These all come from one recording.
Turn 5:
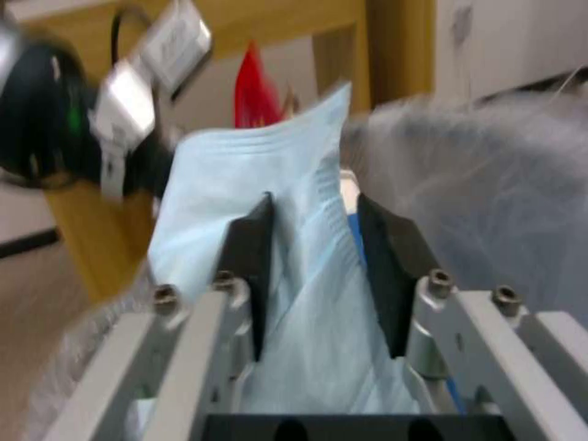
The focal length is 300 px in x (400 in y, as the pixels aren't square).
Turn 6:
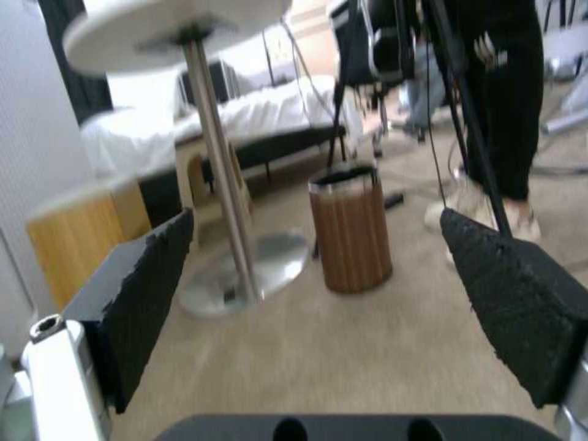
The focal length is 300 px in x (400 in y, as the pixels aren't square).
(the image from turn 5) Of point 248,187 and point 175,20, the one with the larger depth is point 175,20.
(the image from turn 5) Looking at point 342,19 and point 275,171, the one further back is point 342,19.
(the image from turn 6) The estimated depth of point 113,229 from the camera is 39.3in.
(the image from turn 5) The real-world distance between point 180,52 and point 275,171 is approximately 3.9in.
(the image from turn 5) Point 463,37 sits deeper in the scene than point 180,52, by 50.9in.
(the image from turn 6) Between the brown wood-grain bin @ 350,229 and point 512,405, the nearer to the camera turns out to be point 512,405.
